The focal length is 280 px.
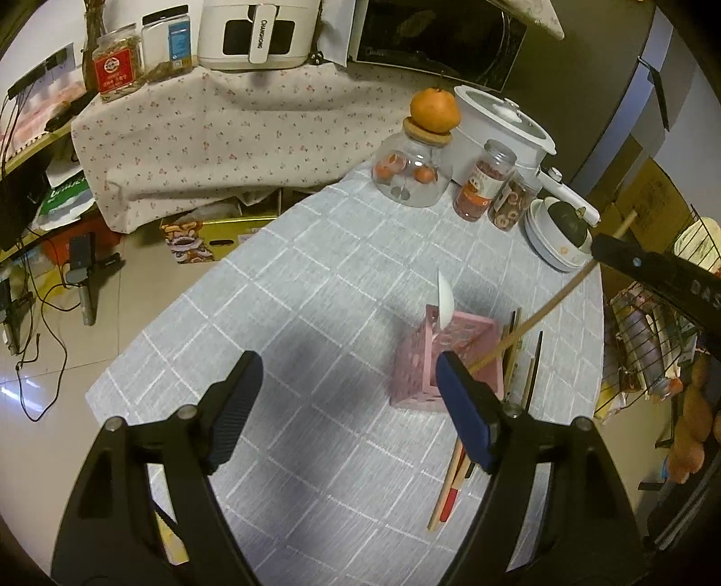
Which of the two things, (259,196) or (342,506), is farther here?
(259,196)

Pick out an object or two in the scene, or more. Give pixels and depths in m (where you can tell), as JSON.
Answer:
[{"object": "pink holder", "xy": [417, 368], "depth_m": 0.218}, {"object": "wooden chopstick", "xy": [548, 309]}, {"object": "table", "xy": [316, 289], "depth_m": 0.333}]

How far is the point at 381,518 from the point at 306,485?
0.278 ft

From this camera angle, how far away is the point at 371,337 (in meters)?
0.312

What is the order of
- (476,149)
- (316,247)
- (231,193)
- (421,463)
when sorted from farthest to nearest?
(231,193) > (476,149) > (316,247) > (421,463)

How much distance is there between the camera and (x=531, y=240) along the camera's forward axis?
1.491 feet

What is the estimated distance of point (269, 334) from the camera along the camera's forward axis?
0.293m

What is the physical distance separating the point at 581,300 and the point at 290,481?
0.590 meters

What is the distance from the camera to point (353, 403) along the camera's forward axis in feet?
0.882

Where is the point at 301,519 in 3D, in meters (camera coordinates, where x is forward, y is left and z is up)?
(0.193, 0.046, -0.227)

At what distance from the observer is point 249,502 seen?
19.3 cm

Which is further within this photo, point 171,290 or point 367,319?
point 171,290

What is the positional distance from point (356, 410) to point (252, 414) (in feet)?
0.351

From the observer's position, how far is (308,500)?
0.206 m

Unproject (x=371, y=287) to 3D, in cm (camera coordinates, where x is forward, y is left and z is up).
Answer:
(34.8, -2.8, -0.4)

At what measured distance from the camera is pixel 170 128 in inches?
15.27

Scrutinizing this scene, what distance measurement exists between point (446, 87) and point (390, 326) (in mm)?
596

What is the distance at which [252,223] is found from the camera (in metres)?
0.558
